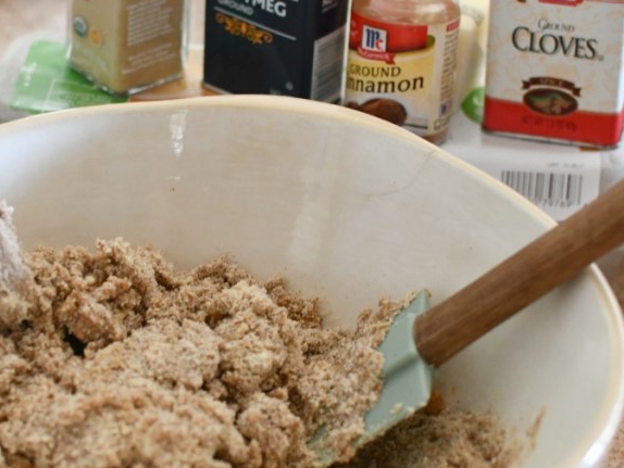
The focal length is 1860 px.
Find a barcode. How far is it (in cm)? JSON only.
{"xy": [546, 187], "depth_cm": 70.8}
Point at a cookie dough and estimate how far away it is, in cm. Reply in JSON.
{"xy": [161, 412], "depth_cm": 57.3}
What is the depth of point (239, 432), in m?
0.59
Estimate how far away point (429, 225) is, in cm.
62.7
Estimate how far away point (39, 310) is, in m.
0.62
